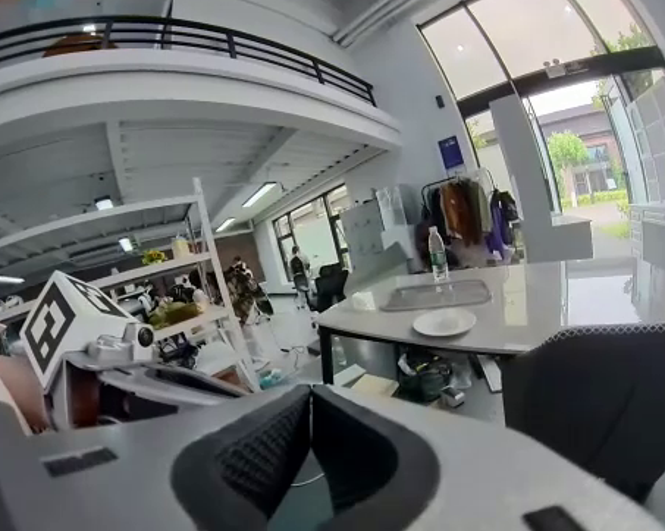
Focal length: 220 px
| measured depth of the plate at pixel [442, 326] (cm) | 51 |
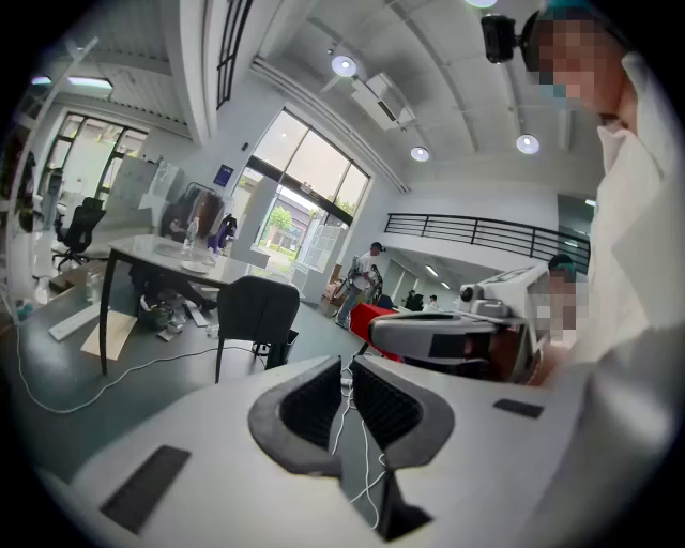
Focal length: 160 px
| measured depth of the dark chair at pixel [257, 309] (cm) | 75 |
